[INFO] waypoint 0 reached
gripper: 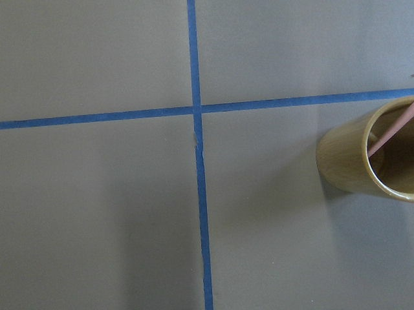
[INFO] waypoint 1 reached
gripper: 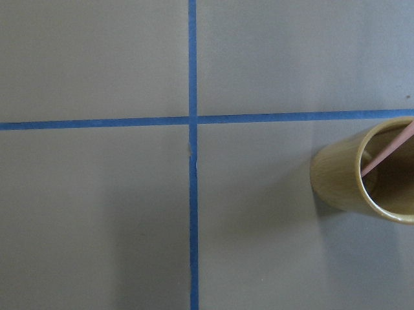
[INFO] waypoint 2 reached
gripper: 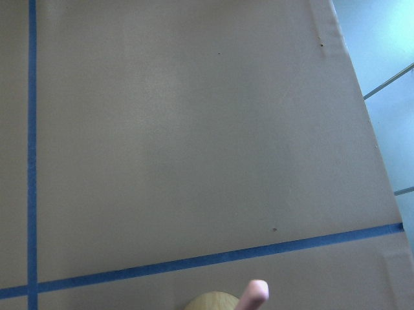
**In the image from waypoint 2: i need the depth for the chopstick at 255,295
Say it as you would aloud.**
twelve centimetres

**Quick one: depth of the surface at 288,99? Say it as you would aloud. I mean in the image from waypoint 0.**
thirty-seven centimetres

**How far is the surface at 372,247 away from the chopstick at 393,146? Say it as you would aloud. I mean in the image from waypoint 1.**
fifteen centimetres

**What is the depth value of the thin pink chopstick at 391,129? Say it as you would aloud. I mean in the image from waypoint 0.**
twenty-seven centimetres

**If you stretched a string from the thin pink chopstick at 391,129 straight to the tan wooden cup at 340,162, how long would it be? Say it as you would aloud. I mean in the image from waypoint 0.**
five centimetres

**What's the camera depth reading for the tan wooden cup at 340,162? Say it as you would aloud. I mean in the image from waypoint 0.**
twenty-eight centimetres

